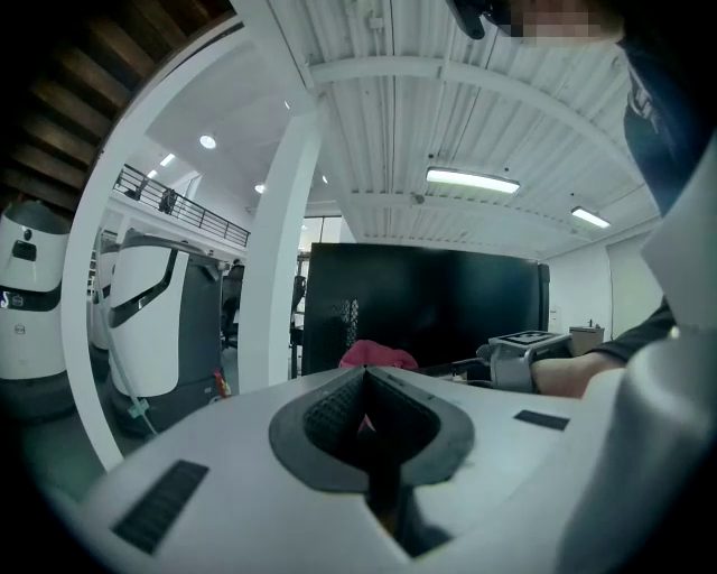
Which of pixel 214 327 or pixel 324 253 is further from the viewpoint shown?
pixel 214 327

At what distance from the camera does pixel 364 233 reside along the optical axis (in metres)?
4.457

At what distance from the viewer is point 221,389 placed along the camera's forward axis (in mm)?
835

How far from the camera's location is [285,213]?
0.945 m

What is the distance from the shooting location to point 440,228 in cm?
367.7

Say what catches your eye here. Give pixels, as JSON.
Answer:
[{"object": "cloth", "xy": [375, 355]}, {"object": "fridge", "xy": [448, 303]}]

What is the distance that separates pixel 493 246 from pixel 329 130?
491.4 cm

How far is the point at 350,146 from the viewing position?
1.748m

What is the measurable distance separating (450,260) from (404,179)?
2.610 meters

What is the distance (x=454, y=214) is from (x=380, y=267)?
3582mm

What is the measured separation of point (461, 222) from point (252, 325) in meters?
3.976

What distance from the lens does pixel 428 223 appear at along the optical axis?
3.544 metres

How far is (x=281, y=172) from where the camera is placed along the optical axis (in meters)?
1.000

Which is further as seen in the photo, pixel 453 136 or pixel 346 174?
pixel 346 174

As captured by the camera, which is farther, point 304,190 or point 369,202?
point 369,202

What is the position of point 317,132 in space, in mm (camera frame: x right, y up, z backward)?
(-386, 1276, -1138)

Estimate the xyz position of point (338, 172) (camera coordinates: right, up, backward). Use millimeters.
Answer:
(-309, 1420, -1942)

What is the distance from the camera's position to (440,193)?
244.8 cm
